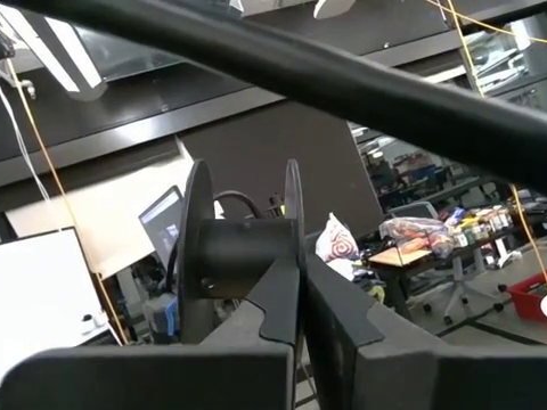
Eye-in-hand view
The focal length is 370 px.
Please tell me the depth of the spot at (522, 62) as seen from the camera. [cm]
Approx. 410 cm.
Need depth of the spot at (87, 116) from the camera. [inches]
Approx. 124 in.
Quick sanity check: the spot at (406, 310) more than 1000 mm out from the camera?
Yep.
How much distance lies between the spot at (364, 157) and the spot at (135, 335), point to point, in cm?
Approx. 270 cm.
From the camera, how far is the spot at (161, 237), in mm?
Approx. 1238 mm.
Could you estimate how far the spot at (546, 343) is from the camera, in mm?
Approx. 2237 mm.
